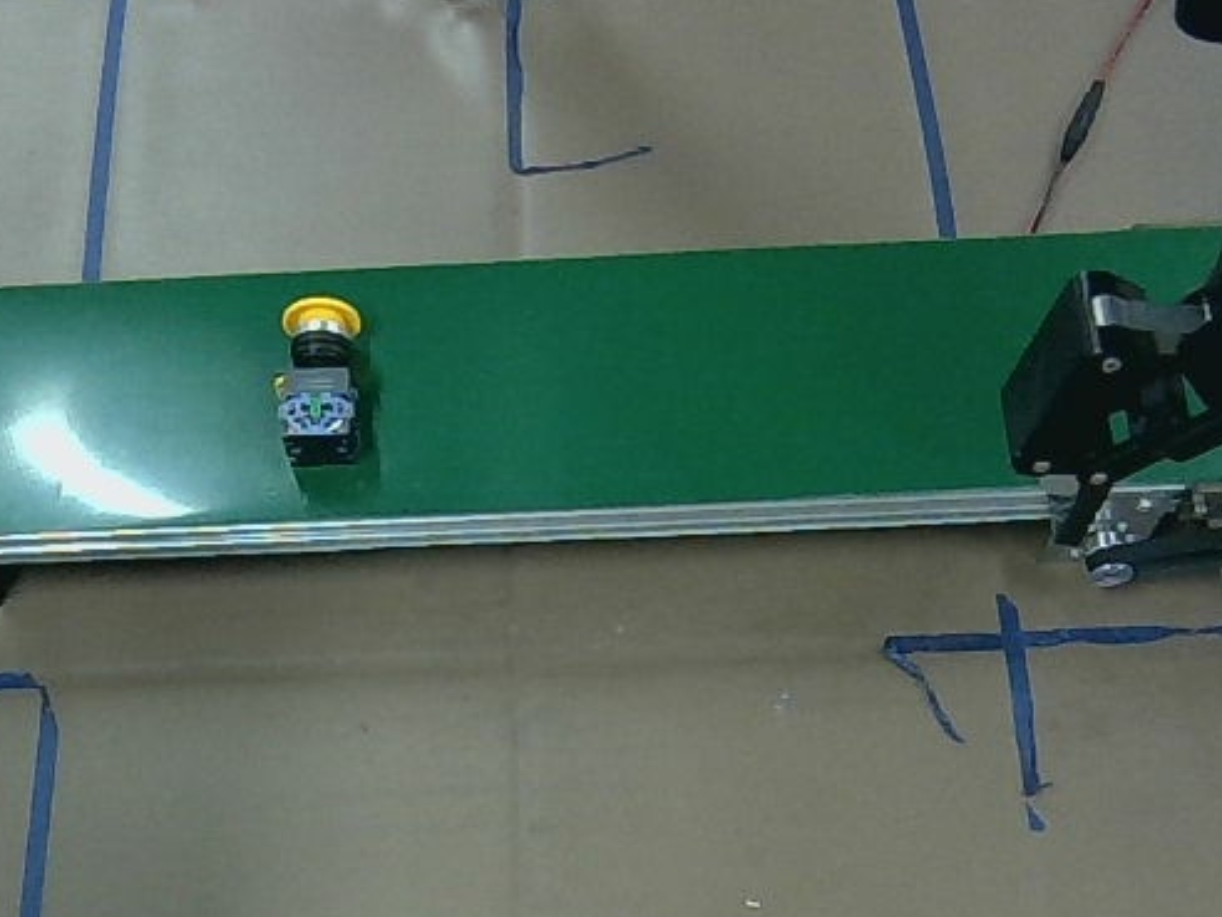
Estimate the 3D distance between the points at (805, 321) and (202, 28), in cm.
45.5
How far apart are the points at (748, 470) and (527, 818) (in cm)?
20.0
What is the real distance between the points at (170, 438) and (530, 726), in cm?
23.1
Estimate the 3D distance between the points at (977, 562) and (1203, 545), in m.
0.11
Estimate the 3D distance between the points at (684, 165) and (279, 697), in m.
0.40
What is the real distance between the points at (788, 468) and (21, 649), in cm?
40.4
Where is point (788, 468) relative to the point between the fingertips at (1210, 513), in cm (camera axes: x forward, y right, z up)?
29.7, -8.1, 5.1
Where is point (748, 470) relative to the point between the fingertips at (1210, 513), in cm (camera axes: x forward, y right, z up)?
29.4, -10.1, 5.0
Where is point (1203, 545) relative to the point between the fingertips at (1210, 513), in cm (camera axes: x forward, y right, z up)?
30.1, 12.2, 1.4
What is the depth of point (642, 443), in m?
0.86
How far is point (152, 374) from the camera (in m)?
0.89
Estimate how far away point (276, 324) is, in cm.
89.7
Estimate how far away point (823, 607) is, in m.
0.89
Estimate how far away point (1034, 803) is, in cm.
83.7
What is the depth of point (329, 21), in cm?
107.5
